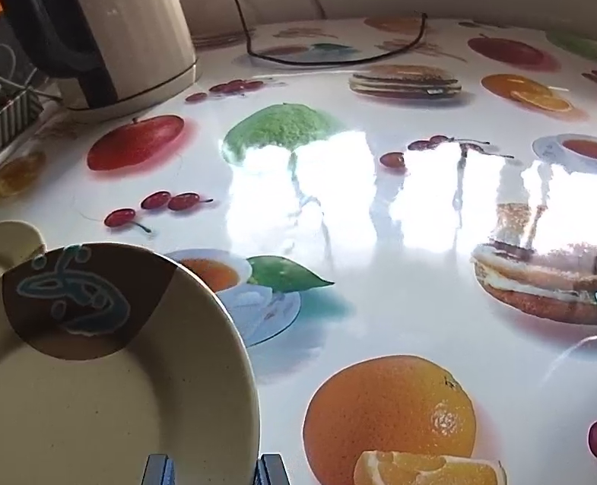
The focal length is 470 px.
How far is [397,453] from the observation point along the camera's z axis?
0.15 meters

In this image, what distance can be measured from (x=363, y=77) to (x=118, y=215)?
23.8 cm

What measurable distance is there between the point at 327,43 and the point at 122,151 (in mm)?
255

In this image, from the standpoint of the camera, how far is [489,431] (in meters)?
0.15

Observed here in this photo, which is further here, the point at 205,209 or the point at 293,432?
the point at 205,209

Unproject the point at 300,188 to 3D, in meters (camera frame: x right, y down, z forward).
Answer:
(0.002, -0.031, 0.274)

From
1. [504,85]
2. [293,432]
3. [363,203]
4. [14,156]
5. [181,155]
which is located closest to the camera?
[293,432]

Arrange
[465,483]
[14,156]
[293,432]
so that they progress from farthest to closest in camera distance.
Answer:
[14,156], [293,432], [465,483]

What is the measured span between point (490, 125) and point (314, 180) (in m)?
0.14

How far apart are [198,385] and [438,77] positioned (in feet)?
1.15

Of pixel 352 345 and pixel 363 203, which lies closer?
pixel 352 345

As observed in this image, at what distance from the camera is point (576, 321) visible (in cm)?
18.4

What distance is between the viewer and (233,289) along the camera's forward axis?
0.22 m

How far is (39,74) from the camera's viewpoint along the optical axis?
1.834ft

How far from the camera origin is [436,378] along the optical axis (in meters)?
0.17

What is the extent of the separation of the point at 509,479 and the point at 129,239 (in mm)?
230

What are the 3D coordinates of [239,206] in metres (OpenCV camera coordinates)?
(-0.034, -0.021, 0.269)

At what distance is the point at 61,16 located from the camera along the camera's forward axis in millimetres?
329

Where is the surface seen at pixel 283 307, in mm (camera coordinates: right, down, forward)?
(-7, 29, 208)

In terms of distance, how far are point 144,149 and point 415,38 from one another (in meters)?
0.31

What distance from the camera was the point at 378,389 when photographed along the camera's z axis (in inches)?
6.77

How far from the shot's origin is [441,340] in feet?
0.61

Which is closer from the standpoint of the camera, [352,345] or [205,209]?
[352,345]
